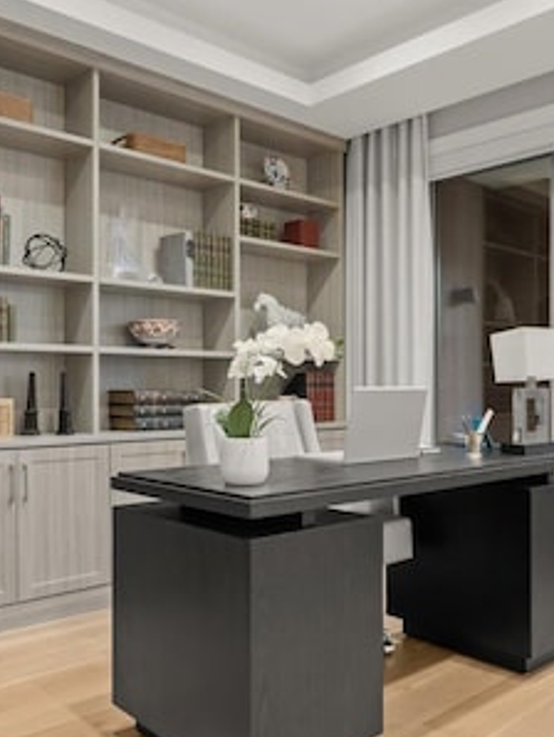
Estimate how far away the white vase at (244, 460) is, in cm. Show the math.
Endpoints: (219, 460), (270, 460)
Real size ≈ 13.7 cm
Size in the image = 270 − 219 = 51 px
Focal length ≈ 780 px
Depth = focal length × real size ÷ size in the image = 780 × 13.7 ÷ 51 = 209.5 cm
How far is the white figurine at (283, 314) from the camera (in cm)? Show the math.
Endpoints: (255, 317), (307, 318)
Real size ≈ 29.9 cm
Size in the image = √((307 − 255)² + (318 − 317)²) = 52 px
Depth = focal length × real size ÷ size in the image = 780 × 29.9 ÷ 52 = 448.5 cm
